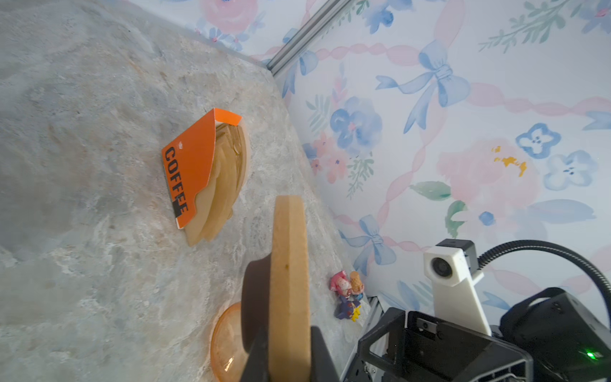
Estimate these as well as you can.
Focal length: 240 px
Prompt: In this picture, how far from the camera is the table located at <207, 173> in inches?
Response: 11.5 inches

Prompt: what is distance of the spot at <200, 327> to the camera
[inches]
Response: 11.7 inches

Prompt: Tell me the depth offset from the spot at <368, 342> to the spot at <466, 220>. [inches]
Response: 13.7 inches

Prompt: The spot at <466, 220> to the table located at <207, 173>, how far in inches?
Response: 23.2 inches

Prompt: Compute the depth of the spot at <374, 263> in camera coordinates. [inches]
Response: 28.3 inches

Prompt: What distance is the spot at <91, 312> from the camera at in inches?
Response: 8.7 inches

